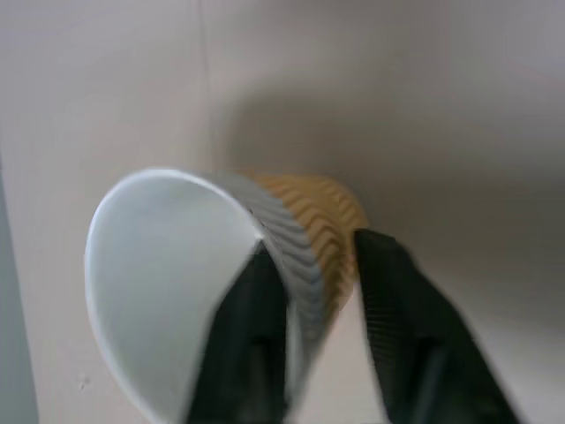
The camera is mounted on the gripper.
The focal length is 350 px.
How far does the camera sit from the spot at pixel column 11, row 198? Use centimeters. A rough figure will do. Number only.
41

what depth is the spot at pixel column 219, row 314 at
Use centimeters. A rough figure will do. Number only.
7

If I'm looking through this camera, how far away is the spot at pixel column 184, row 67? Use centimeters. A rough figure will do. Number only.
20

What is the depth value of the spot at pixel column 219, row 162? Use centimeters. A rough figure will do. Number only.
19

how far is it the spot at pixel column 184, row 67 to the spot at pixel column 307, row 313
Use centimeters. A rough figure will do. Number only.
17

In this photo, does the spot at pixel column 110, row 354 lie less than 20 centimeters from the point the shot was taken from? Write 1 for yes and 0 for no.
1

